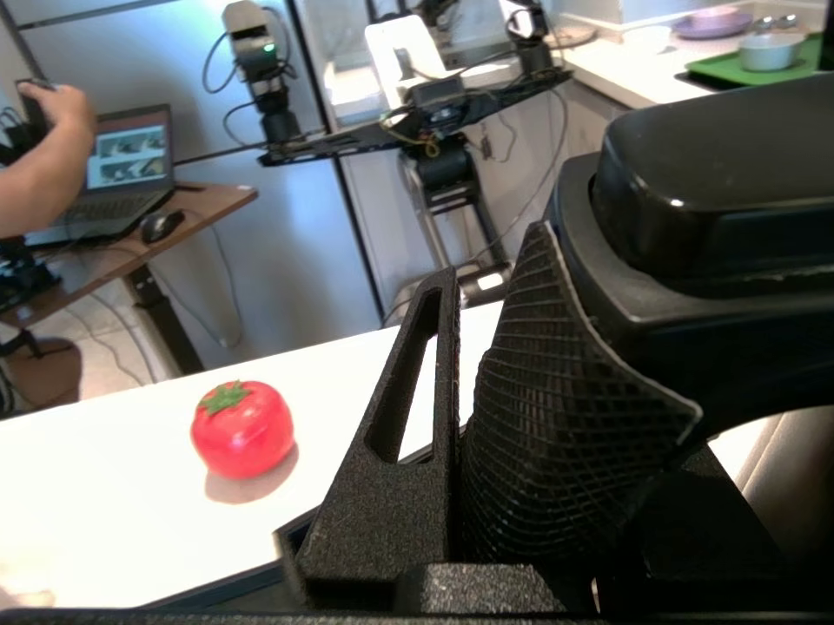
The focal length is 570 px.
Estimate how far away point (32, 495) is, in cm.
46.7
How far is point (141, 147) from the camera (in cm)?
123.4
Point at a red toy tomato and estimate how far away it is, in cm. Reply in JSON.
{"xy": [243, 419], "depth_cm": 42.1}
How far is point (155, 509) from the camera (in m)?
0.44
